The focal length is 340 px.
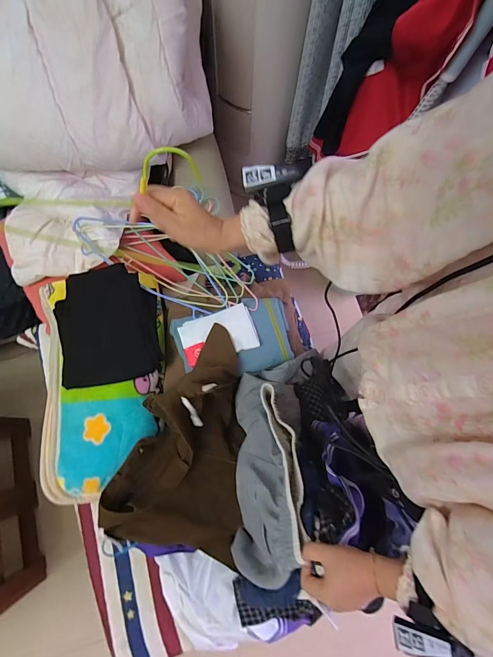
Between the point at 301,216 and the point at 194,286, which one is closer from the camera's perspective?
the point at 301,216

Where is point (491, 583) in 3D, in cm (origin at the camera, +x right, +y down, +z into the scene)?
(21.0, 21.8, 30.0)

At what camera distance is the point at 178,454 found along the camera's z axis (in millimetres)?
800

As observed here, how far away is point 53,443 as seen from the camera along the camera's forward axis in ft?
2.549

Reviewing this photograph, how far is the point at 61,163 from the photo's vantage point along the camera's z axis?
843mm

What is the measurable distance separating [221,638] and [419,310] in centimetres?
90.9

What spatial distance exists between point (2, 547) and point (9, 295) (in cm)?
78.6

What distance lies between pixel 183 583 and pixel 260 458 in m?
0.369

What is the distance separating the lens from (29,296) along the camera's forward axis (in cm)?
96.1

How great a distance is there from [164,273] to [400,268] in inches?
29.74

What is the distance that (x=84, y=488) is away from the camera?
77.0 cm

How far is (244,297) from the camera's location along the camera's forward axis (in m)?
0.917

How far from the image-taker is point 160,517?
0.751 meters

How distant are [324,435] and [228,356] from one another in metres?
0.279

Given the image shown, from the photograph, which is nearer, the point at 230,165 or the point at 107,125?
the point at 107,125

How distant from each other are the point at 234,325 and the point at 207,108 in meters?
0.578

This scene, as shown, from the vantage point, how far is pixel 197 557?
0.810 m

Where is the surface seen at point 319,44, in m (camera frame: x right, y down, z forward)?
(0.198, -0.773, 0.932)

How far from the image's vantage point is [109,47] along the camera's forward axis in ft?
2.367

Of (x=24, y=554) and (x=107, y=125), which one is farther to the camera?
(x=24, y=554)

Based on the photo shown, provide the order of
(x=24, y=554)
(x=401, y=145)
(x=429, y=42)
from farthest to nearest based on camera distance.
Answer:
(x=24, y=554) > (x=429, y=42) > (x=401, y=145)

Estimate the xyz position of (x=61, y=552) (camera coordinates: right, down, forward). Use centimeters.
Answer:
(-70.9, 86.1, 131.6)

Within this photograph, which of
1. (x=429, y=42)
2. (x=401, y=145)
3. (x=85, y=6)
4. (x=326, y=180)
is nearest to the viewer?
(x=401, y=145)
